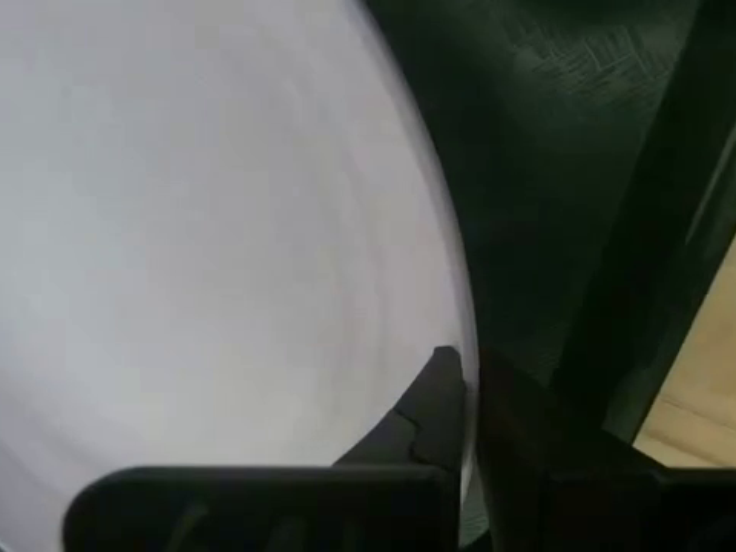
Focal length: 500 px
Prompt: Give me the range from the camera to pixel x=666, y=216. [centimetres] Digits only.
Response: 11.1

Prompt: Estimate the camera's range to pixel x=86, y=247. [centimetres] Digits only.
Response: 16.9

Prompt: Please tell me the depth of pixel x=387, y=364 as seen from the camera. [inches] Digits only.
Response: 5.1

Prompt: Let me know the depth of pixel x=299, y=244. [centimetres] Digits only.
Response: 13.3

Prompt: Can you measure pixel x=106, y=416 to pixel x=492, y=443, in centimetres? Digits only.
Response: 16.3

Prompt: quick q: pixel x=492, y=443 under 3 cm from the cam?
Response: No

